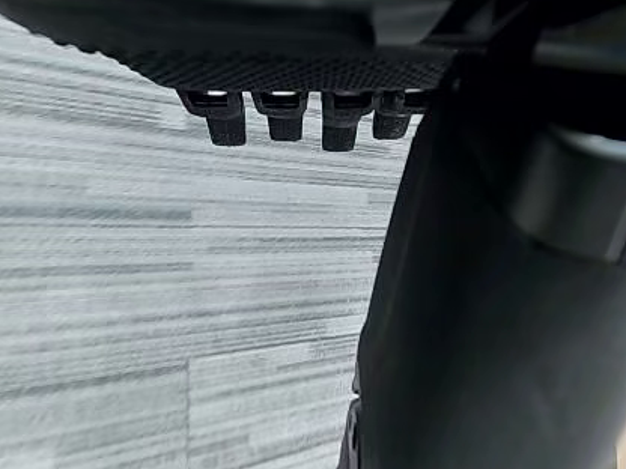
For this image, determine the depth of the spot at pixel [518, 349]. around 0.049 m
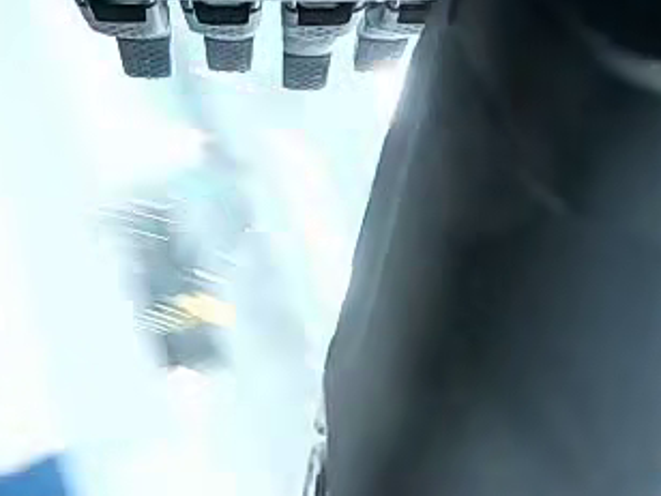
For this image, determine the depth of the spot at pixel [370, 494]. around 0.064 m
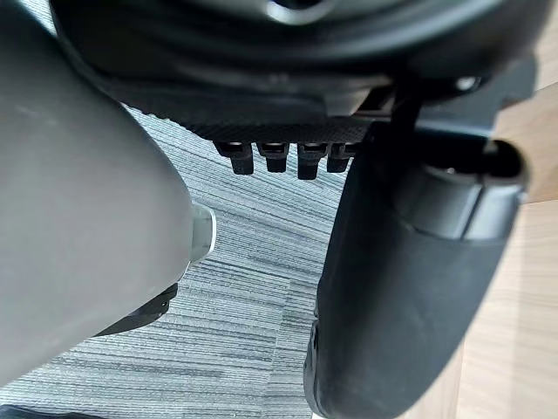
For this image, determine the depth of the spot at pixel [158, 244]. around 0.094 m
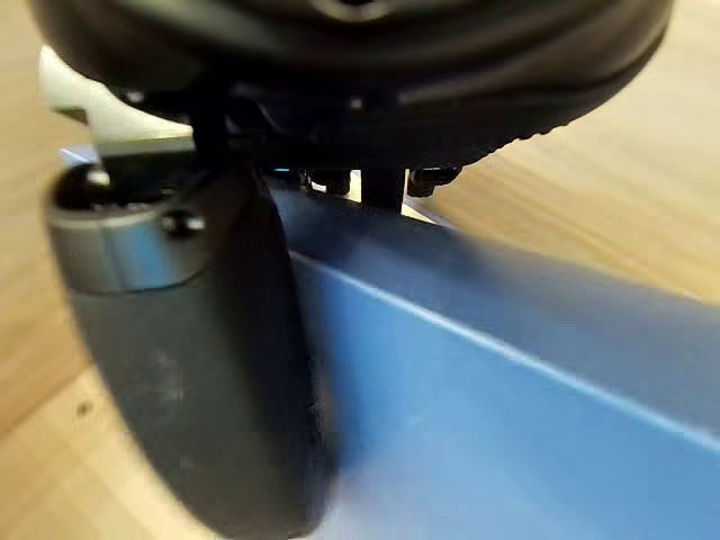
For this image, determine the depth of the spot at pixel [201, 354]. around 0.059 m
